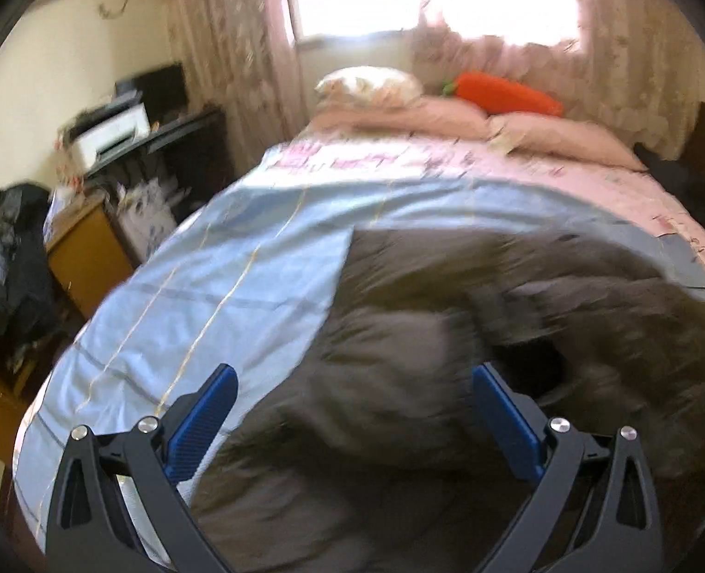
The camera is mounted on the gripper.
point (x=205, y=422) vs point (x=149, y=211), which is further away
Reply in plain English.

Point (x=149, y=211) is farther.

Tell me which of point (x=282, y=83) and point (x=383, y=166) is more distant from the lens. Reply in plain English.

Point (x=282, y=83) lies farther out.

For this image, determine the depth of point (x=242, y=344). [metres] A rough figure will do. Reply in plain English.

Approximately 0.29 metres.

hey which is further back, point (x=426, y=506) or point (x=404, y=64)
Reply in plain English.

Point (x=404, y=64), by depth.

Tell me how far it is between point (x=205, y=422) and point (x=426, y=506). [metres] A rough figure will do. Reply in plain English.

About 0.15 metres.

